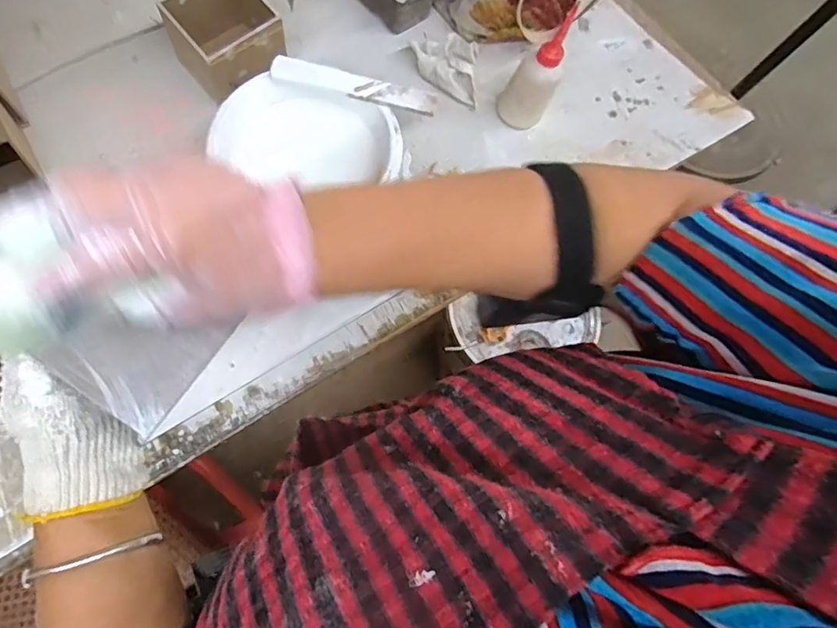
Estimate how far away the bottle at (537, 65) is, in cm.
66.7
